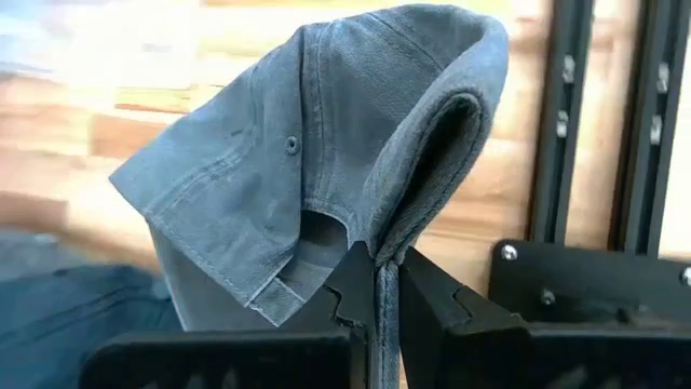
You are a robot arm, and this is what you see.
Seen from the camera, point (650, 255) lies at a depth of 0.22 m.
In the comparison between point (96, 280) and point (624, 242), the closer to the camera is point (624, 242).
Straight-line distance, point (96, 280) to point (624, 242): 0.38 m.
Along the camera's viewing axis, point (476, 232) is 0.26 m out.
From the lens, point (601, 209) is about 0.24 m away.
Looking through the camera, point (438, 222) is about 0.26 m away.
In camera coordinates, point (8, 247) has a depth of 0.28 m.
